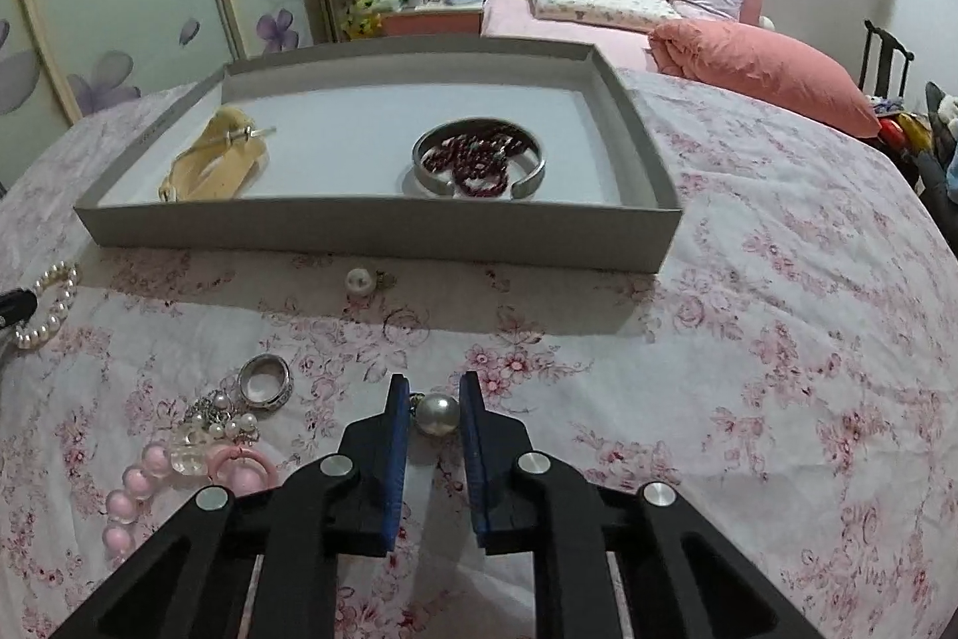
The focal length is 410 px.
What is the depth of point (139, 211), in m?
0.166
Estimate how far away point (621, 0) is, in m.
1.305
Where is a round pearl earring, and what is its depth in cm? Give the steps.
Position in the image: (435, 414)
Edge pixels: (436, 392), (436, 436)
Size in pixels = 436 - 392 = 44 px
Physical size ≈ 1.3 cm
Distance from the camera = focal length * physical size / size in pixels = 410 * 1.3 / 44 = 12.1 cm
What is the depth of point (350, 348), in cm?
14.5
